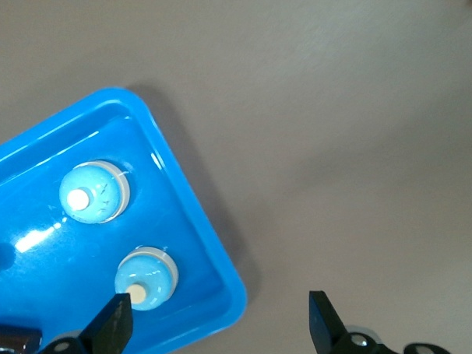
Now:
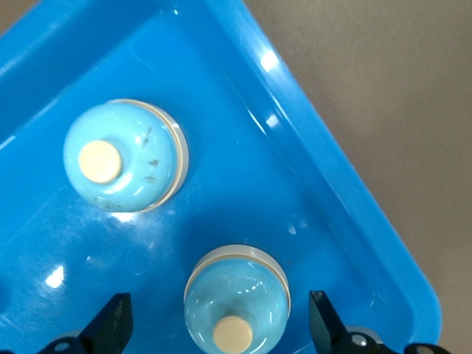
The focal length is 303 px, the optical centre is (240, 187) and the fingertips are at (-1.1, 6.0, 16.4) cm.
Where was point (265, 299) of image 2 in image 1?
[157, 279]
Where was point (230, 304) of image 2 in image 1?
[139, 279]
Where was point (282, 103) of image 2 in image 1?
[172, 177]
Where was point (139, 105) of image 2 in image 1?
[103, 166]
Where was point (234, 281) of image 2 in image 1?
[145, 267]
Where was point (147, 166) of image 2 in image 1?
[102, 203]
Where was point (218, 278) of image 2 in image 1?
[135, 265]
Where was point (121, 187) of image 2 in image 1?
[87, 212]
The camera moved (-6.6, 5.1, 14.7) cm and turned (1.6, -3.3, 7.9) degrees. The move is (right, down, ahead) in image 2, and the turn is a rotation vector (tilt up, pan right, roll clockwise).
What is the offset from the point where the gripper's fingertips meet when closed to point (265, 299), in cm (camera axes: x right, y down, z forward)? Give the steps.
In image 1: (157, 279)
Lens distortion: small
Corrected for the turn = (157, 279) rotated by (-1.6, 3.3, -7.9) degrees = (189, 296)
Disparity in x = 189 - 265 = -76 px
Pixels from centre = 189 - 240 = -51 px
Depth = (focal length · move right - pixels from centre · move ahead) / disparity = (303 · (-6.6) - (-51) · 14.7) / (-76) = (-1999.8 - (-749.7)) / (-76) = -1250.1 / (-76) = 16.4 cm
Right of the camera = (x - centre x) · depth / focal length = (265 - 240) · 16.4 / 303 = 1.4 cm
Down from the camera = (y - centre y) · depth / focal length = (299 - 187) · 16.4 / 303 = 6.1 cm
From the fingertips = (right, down, depth) - fingertips = (1.4, 6.1, 16.4) - (-1.1, 6.0, 16.4) = (2.5, 0.1, 0.0) cm
Between the fingers? maybe
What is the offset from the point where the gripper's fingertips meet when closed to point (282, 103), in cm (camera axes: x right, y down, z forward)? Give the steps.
In image 1: (172, 177)
Lens distortion: small
Corrected for the turn = (172, 177) rotated by (-1.6, 3.3, -7.9) degrees = (190, 194)
Disparity in x = 190 - 282 = -92 px
Pixels from centre = 190 - 240 = -50 px
Depth = (focal length · move right - pixels from centre · move ahead) / disparity = (303 · (-6.6) - (-50) · 14.7) / (-92) = (-1999.8 - (-735)) / (-92) = -1264.8 / (-92) = 13.7 cm
Right of the camera = (x - centre x) · depth / focal length = (282 - 240) · 13.7 / 303 = 1.9 cm
Down from the camera = (y - centre y) · depth / focal length = (103 - 187) · 13.7 / 303 = -3.8 cm
From the fingertips = (right, down, depth) - fingertips = (1.9, -3.8, 13.7) - (-1.1, 6.0, 16.4) = (3.0, -9.8, -2.7) cm
Between the fingers? no
